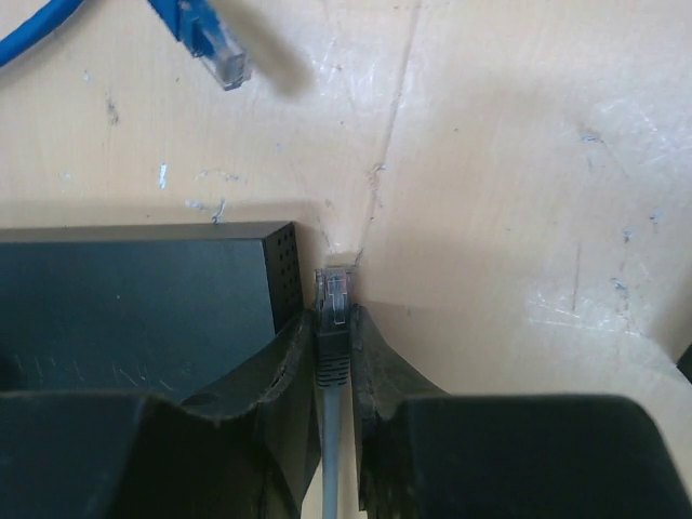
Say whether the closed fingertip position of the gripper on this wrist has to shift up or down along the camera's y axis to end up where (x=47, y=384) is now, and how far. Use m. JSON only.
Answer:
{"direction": "down", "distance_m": 0.029}

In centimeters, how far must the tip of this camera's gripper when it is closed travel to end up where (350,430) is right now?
5.0

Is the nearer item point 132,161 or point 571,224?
point 571,224

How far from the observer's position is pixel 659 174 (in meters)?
0.11

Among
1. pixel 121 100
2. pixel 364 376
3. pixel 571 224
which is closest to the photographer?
pixel 364 376

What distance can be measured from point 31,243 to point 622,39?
7.45 inches

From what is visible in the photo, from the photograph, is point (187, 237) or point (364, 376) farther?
point (187, 237)

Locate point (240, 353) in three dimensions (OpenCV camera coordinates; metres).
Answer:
(-0.035, 0.029, 0.138)

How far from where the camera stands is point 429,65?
0.395 ft

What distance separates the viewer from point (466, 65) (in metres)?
0.12

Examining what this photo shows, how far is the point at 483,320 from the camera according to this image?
14.0 centimetres

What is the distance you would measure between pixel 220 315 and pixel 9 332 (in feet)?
0.31

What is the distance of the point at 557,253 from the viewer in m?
0.13

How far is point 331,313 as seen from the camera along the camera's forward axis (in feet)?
0.46

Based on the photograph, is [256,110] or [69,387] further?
[69,387]

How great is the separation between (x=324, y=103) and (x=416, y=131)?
0.03m

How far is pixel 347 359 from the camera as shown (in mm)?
148

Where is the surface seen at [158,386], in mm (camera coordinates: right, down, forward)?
(-68, 44, 151)

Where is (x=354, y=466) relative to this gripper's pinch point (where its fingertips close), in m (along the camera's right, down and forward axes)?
(0.008, 0.064, 0.024)

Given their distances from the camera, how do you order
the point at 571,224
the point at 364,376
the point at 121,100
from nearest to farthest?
1. the point at 364,376
2. the point at 571,224
3. the point at 121,100

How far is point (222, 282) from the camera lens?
131 mm

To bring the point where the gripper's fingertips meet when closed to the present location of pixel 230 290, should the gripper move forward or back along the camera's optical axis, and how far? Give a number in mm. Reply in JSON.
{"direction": "back", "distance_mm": 18}

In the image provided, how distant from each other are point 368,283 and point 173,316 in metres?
0.07

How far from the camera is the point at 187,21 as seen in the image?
0.354 feet

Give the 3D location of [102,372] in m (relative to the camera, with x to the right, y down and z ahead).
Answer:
(-0.091, 0.040, 0.156)

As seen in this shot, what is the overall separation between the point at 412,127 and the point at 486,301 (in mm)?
59

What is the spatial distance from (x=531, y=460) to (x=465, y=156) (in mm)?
107
